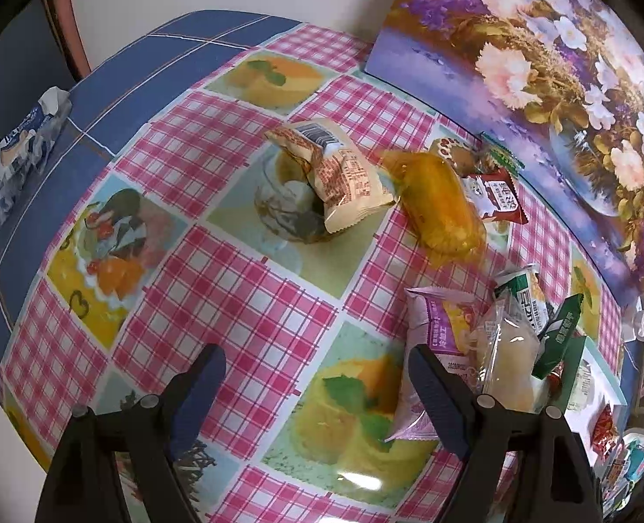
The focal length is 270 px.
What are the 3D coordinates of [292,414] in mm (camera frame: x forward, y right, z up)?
(151, -19, -99)

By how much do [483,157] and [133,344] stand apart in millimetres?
363

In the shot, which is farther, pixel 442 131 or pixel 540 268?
pixel 442 131

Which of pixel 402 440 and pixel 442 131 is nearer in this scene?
pixel 402 440

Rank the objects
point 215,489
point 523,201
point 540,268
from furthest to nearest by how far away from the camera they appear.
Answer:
point 523,201, point 540,268, point 215,489

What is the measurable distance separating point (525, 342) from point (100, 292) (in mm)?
318

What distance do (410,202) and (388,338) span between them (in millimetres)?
104

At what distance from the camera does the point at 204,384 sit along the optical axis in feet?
0.27

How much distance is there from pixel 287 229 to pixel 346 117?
0.463ft

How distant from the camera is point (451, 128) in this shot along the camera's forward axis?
0.871 ft

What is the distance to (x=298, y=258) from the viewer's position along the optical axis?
185 mm

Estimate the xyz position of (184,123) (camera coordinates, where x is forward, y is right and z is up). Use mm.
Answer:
(212, -135, 139)

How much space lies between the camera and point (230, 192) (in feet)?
0.64

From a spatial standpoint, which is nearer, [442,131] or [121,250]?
[121,250]

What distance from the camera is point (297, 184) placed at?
0.20m

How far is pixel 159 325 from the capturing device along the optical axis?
0.15m

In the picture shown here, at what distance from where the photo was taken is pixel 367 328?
17.7 cm

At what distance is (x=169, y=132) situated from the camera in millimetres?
206

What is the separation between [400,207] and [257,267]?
4.92 inches

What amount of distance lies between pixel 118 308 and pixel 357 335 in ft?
0.58

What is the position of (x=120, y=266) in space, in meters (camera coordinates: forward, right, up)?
(0.162, -0.155, -0.002)

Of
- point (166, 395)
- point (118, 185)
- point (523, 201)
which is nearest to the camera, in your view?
point (166, 395)

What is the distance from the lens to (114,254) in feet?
0.54
